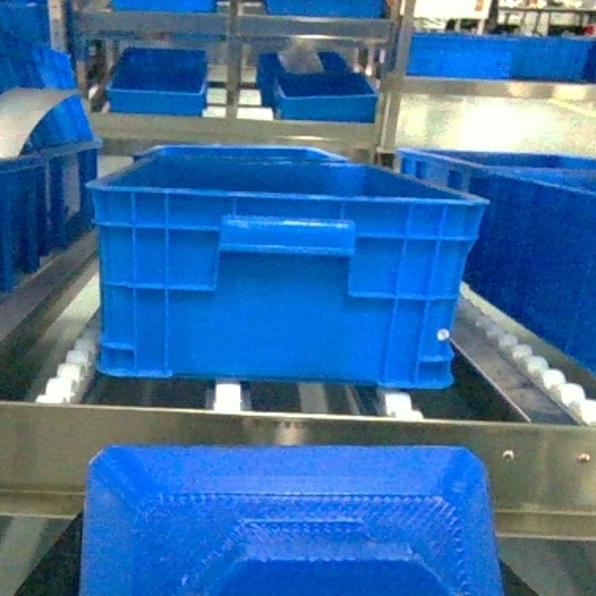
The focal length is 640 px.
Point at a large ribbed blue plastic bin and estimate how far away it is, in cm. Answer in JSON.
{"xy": [288, 590], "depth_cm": 6.0}
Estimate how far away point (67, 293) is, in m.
0.82
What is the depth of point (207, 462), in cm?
7.0
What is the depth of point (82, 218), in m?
1.21
